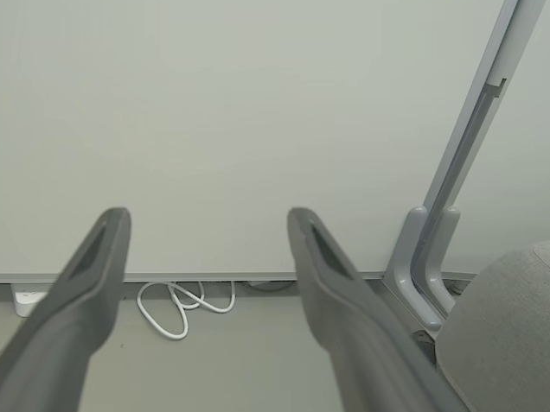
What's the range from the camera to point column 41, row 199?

That's 0.638m.

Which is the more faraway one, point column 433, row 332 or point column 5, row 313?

Point column 433, row 332 is deeper.

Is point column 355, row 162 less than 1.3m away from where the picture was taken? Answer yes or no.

yes

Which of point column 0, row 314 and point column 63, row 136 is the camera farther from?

point column 0, row 314

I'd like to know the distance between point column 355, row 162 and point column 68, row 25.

About 0.513m.

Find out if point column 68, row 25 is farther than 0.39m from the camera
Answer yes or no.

yes

